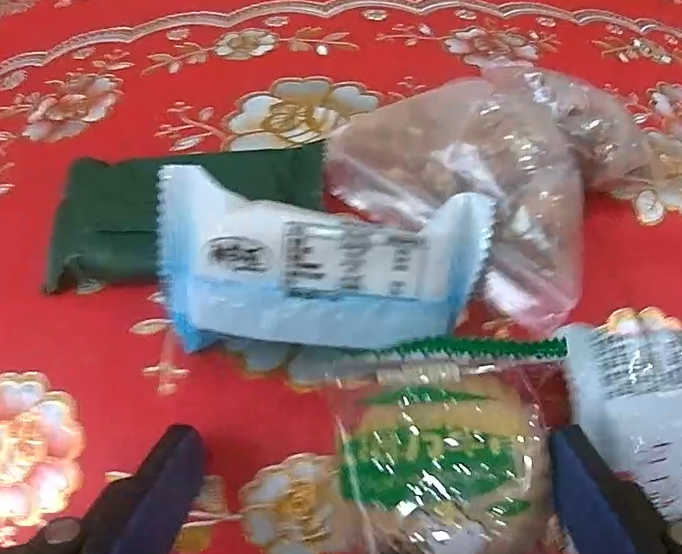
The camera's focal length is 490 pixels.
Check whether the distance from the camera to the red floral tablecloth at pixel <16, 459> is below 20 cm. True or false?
true
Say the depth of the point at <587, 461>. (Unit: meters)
0.09 m
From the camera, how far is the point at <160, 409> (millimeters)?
124 mm
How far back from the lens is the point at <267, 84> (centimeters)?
19 cm
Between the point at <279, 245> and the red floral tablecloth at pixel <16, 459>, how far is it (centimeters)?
10 cm
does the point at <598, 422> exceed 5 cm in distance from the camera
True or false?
true
